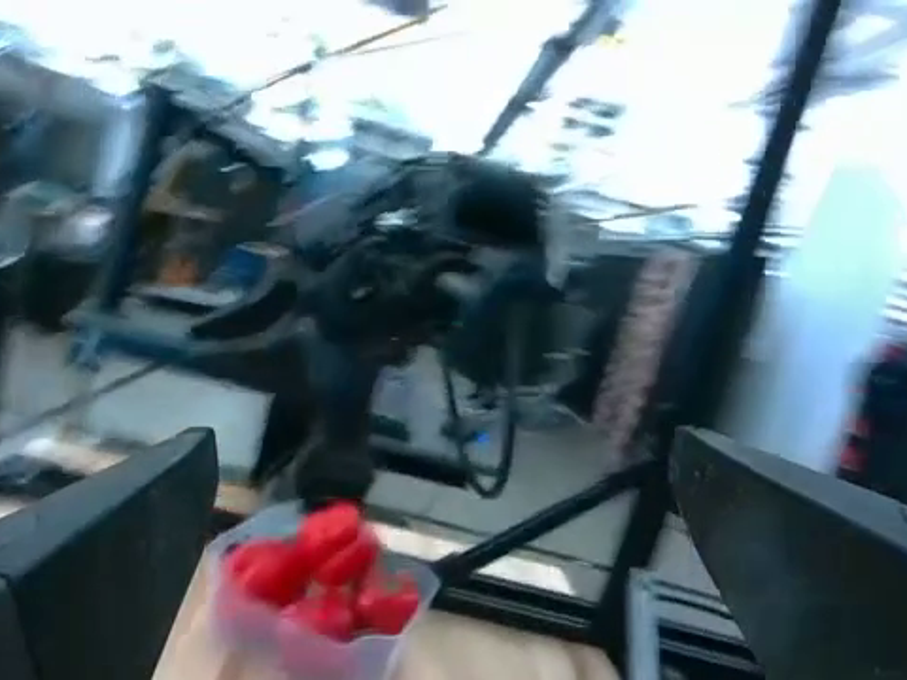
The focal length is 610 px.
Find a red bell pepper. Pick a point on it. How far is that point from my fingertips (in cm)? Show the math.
Where the fingertips would meet: at (449, 452), depth ≈ 11.0 cm
Red bell pepper: at (390, 595), depth ≈ 56.8 cm
Ahead = object depth - fingertip depth = 56.8 - 11.0 = 45.8 cm
Right of the fingertips ≈ -1.2 cm
Down from the fingertips ≈ 21.4 cm
Straight-line distance = √(ahead² + right² + down²) = √(45.8² + (-1.2)² + 21.4²) = 50.6 cm
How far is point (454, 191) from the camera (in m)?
0.39
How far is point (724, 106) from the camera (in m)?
3.57
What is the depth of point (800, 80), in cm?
60.5
